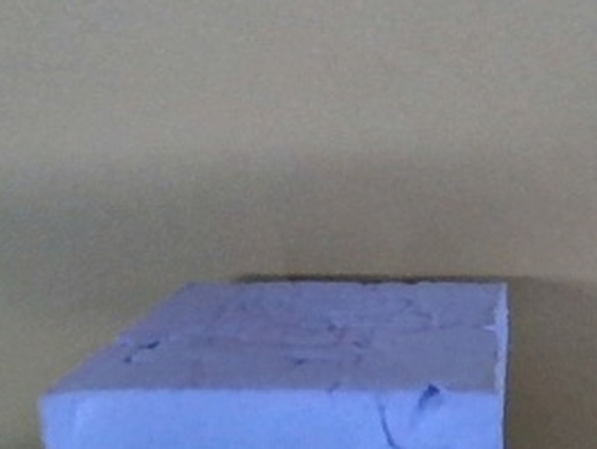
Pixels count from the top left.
Looking through the camera, point column 137, row 71 is about 17.7cm away.
Of the two, point column 62, row 324 and point column 197, row 311, the one nearest the camera is point column 197, row 311.
The distance between the lens and point column 372, row 126 is 16.9cm.
The photo places point column 23, row 368 at a depth of 20.3cm.
The depth at point column 44, row 188 is 18.9cm.
The distance between the camera and point column 213, row 436 comes out to 11.4cm.
